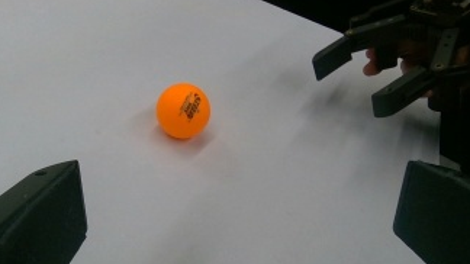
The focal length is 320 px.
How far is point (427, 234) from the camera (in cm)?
8.3
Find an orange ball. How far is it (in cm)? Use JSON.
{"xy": [183, 105], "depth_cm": 21.7}
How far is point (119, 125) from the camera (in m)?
0.240
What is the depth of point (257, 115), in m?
0.288
